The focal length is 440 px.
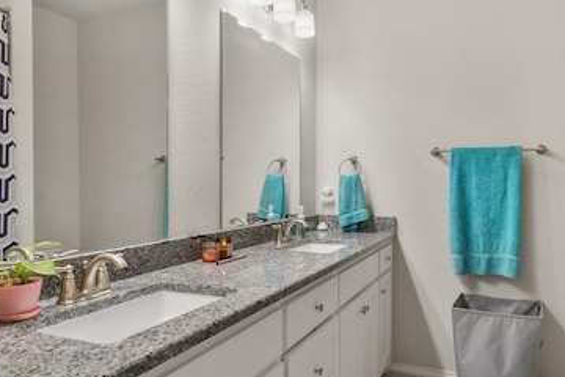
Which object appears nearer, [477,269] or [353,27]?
[477,269]

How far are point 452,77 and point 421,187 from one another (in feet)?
2.11

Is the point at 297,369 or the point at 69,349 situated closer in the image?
the point at 69,349

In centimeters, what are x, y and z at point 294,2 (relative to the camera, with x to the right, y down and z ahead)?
(8, -96, 229)

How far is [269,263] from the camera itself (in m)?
1.67

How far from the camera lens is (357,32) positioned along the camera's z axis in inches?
104

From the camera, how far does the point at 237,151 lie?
2058 millimetres

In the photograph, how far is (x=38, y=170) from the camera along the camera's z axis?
1.25 metres

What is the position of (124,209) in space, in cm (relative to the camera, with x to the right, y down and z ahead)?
(-49, 7, 149)

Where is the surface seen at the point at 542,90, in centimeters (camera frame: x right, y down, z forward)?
(137, -52, 214)

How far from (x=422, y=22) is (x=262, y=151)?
3.95ft

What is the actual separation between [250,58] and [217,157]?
56 centimetres

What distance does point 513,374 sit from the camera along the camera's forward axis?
1962 millimetres

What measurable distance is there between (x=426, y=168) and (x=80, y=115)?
1776 mm

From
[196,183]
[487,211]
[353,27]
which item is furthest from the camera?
[353,27]

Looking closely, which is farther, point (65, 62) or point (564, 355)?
point (564, 355)

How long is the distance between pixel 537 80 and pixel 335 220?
1.38 m

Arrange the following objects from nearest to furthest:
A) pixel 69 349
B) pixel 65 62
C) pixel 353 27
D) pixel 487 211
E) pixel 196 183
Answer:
pixel 69 349 → pixel 65 62 → pixel 196 183 → pixel 487 211 → pixel 353 27

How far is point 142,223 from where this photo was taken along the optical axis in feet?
5.04

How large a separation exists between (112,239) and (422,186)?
66.3 inches

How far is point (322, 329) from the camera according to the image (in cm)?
152

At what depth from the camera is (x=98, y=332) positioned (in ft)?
3.72

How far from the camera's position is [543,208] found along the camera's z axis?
2144 millimetres
